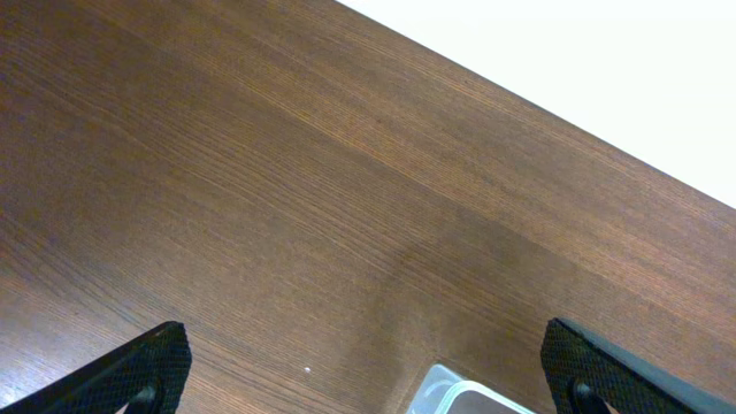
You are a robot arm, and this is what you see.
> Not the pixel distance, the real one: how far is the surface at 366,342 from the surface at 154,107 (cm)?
~34.3 cm
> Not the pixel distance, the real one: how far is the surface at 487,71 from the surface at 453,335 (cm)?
~30.3 cm
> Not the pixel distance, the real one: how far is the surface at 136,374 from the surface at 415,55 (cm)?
~43.4 cm
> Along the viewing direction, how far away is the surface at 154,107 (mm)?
~408 mm
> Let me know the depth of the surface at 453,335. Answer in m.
~0.397 m
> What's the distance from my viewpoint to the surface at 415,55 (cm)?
~43.9 cm
